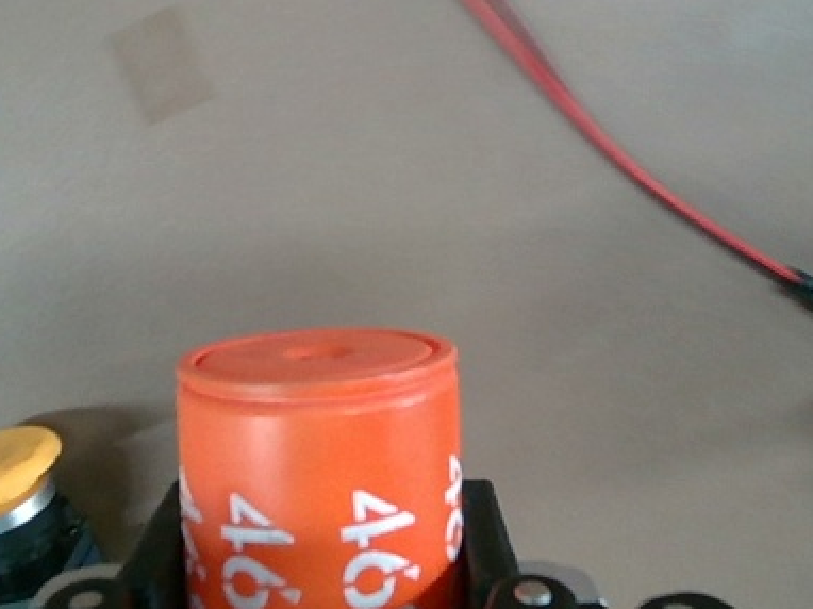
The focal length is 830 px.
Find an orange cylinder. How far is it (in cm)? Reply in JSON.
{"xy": [320, 435], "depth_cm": 11.3}
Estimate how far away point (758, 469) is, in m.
0.256
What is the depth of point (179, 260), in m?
0.251
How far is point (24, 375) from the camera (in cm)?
25.6
